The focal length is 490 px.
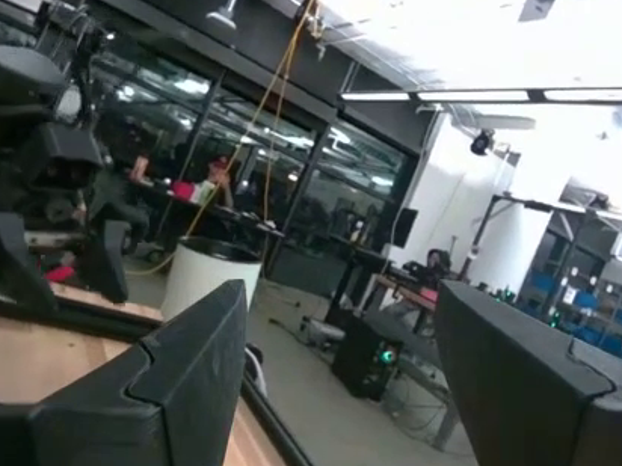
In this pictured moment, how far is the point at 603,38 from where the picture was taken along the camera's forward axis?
3.072 m

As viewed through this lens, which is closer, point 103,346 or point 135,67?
point 103,346

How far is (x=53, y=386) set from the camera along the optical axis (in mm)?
519

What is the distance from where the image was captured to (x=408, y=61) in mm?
4560

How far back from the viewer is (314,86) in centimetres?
501.3

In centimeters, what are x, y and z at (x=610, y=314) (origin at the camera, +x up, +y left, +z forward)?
(-77.3, -284.5, 468.6)

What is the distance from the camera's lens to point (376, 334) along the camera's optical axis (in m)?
3.569

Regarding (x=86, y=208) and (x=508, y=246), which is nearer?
(x=86, y=208)

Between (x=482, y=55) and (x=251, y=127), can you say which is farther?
(x=251, y=127)

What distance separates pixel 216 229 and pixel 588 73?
3.230 metres

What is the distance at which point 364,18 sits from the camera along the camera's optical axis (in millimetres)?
4241

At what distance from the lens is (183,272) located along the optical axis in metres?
0.580

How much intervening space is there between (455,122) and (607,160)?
152.8cm

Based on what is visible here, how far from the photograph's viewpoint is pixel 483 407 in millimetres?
87

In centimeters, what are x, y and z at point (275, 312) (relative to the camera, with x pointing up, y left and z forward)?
(-76.4, 34.2, 474.0)

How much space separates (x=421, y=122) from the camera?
544.5 centimetres

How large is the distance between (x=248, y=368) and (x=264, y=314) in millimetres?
3940

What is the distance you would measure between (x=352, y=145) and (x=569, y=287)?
2.576 metres

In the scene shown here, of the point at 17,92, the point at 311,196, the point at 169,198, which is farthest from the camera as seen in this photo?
the point at 311,196

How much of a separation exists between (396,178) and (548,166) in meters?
1.535

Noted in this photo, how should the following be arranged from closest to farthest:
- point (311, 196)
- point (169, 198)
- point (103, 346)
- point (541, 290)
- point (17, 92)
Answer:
1. point (17, 92)
2. point (103, 346)
3. point (169, 198)
4. point (541, 290)
5. point (311, 196)

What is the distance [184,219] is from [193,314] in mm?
4406

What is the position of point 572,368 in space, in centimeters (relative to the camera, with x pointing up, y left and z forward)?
(-1.9, -3.6, 6.8)
